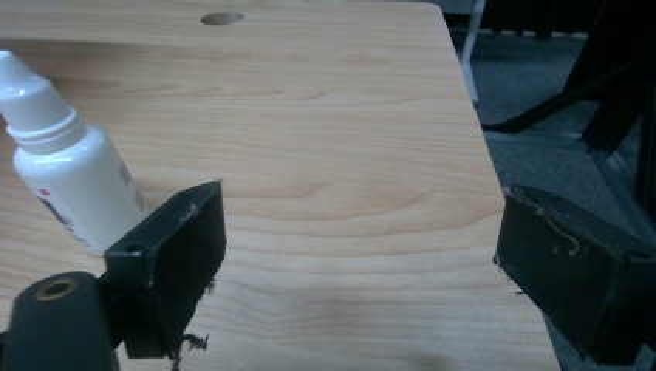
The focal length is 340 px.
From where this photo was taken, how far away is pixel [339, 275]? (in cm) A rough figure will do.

14 centimetres

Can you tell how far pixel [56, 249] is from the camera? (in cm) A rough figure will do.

15 centimetres

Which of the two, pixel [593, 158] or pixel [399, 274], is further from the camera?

Pixel [593, 158]

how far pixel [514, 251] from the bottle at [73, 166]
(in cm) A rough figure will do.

14 centimetres

